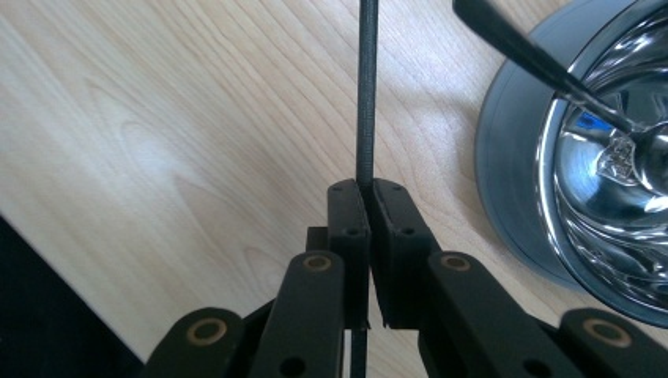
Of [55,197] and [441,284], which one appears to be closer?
[441,284]

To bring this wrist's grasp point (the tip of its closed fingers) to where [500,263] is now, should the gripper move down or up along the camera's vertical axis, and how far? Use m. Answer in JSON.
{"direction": "down", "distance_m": 0.033}

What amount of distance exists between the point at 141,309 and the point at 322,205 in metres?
0.131

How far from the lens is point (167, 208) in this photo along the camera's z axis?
7.80 inches

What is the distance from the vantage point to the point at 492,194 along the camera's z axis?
0.588 ft

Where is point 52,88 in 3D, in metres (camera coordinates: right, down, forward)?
(-0.159, -0.057, 0.192)

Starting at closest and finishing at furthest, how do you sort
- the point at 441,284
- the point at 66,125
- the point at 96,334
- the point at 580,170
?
the point at 441,284
the point at 580,170
the point at 66,125
the point at 96,334

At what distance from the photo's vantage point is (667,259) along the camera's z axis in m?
0.161

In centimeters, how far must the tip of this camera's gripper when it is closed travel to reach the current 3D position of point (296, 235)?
8.9

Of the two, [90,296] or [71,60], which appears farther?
[90,296]

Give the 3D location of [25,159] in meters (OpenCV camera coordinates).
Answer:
(-0.181, -0.018, 0.200)

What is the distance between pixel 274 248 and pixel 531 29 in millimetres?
176

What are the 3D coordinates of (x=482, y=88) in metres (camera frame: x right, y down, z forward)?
(0.077, -0.052, 0.175)

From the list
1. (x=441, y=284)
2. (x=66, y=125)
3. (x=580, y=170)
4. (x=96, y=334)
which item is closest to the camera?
(x=441, y=284)

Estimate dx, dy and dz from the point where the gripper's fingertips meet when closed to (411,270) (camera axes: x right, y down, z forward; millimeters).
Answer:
(9, 10, -37)

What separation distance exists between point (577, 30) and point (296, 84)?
139 millimetres

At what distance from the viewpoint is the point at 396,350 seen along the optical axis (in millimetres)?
201

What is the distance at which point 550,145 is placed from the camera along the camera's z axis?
0.129 m

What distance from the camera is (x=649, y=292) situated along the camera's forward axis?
146 millimetres

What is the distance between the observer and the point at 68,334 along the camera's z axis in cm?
21.7

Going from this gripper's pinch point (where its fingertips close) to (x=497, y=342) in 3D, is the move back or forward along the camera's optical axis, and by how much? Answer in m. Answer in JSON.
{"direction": "back", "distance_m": 0.062}

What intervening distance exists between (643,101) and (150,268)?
273 millimetres

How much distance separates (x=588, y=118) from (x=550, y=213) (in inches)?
2.68

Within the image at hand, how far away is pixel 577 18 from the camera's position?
0.532 ft

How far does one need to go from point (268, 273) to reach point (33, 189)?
5.88 inches

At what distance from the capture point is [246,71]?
0.183 m
